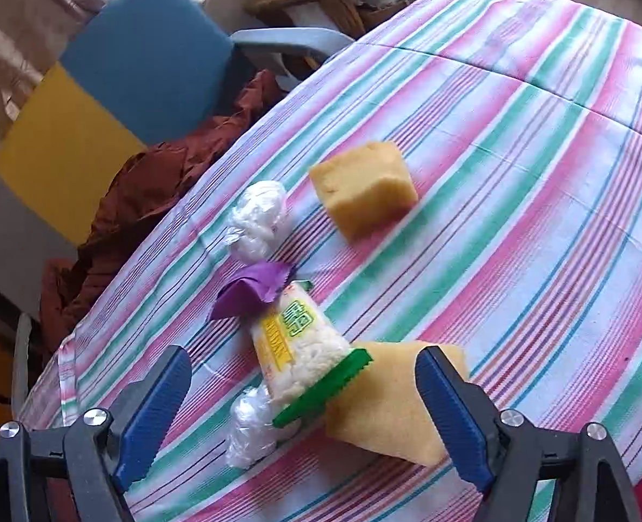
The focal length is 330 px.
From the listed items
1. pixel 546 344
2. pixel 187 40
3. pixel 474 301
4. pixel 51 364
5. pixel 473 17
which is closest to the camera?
pixel 546 344

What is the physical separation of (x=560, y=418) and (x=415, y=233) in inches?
6.03

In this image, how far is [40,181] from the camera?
68.5 centimetres

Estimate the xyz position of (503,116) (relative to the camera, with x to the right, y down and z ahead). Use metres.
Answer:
(0.154, -0.119, 0.228)

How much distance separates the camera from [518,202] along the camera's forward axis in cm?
19.3

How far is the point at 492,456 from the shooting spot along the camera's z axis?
0.062 m

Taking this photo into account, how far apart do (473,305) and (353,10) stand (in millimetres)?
826

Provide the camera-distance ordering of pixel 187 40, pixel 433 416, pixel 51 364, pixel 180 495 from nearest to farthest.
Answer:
1. pixel 433 416
2. pixel 180 495
3. pixel 51 364
4. pixel 187 40

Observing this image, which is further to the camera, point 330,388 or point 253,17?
point 253,17

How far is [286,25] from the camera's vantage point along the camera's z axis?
995mm

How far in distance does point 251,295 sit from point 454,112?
230 millimetres

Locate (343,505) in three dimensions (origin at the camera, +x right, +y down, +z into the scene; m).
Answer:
(0.015, 0.144, 0.157)

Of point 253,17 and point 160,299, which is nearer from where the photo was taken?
point 160,299

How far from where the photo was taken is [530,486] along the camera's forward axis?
0.048 metres

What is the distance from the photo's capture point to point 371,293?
0.726 feet

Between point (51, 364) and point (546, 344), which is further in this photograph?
point (51, 364)

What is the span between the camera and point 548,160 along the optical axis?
0.192 metres

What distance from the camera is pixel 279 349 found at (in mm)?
184

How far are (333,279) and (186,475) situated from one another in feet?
0.667

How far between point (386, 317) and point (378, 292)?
0.062 feet

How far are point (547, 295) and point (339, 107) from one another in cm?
28.3

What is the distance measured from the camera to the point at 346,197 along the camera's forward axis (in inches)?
8.86

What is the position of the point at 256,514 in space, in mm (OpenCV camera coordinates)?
(-41, 173, 176)
